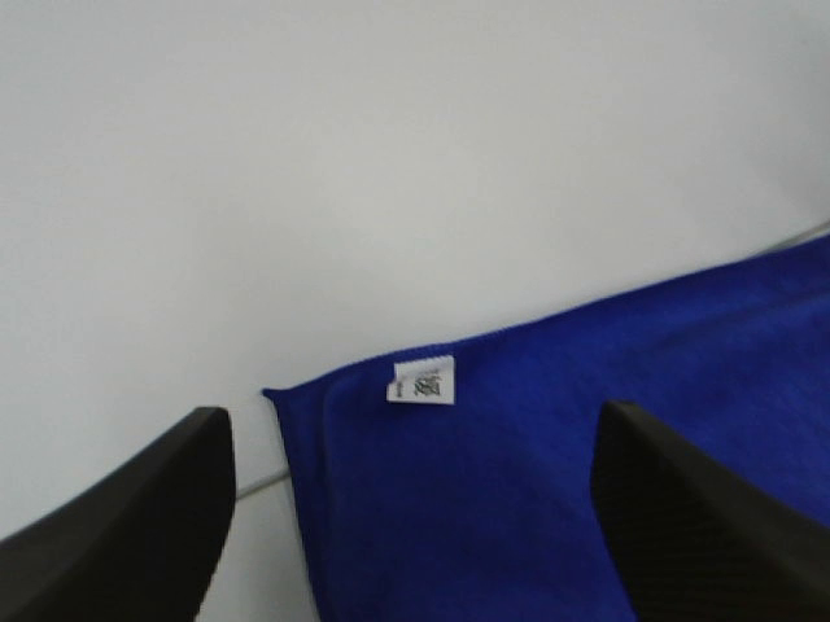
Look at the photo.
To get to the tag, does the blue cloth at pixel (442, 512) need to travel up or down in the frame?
up

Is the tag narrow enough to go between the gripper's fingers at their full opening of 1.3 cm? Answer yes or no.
No

